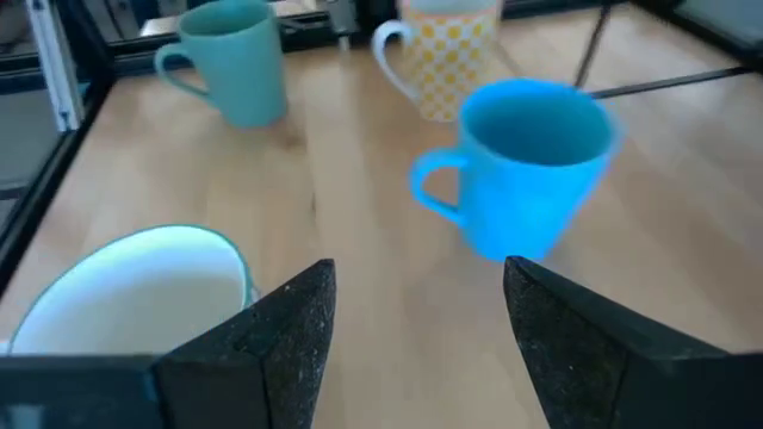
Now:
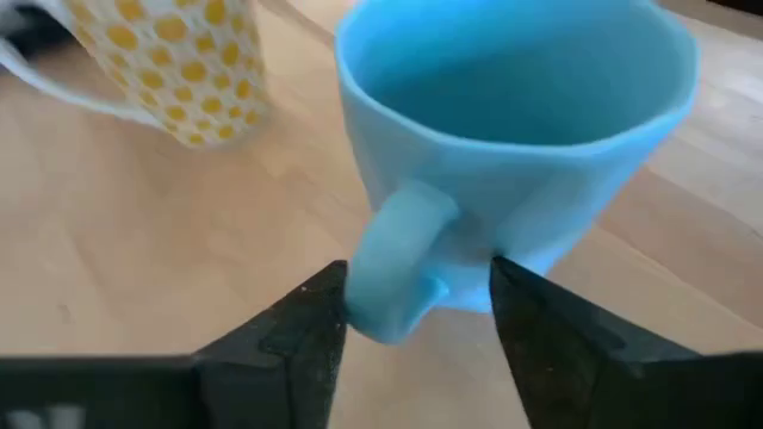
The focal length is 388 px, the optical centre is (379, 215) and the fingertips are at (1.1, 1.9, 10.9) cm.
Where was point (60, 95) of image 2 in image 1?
[388, 72]
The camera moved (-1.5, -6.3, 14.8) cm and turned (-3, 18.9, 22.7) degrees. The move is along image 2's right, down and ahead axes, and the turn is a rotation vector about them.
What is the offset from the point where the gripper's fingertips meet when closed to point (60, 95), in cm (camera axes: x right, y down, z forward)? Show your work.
In image 1: (388, 72)
Lens distortion: small
Corrected for the turn = (388, 72) rotated by (3, -18.9, -22.7) degrees = (191, 72)
Disparity in x = 191 − 60 = 131 px
Pixels from centre = 191 − 379 = -188 px
Depth = (focal length × move right − pixels from centre × move ahead) ÷ disparity = (388 × (-1.5) − (-188) × 14.8) ÷ 131 = (-582 − (-2782.4)) ÷ 131 = 2200.4 ÷ 131 = 16.8 cm
Right of the camera ≈ -14.0 cm
Down from the camera ≈ -5.2 cm
From the fingertips = (right, down, depth) − fingertips = (-14.0, -5.2, 16.8) − (1.1, 1.9, 10.9) = (-15.1, -7.1, 5.9) cm
Is that point where the fingertips would close? no
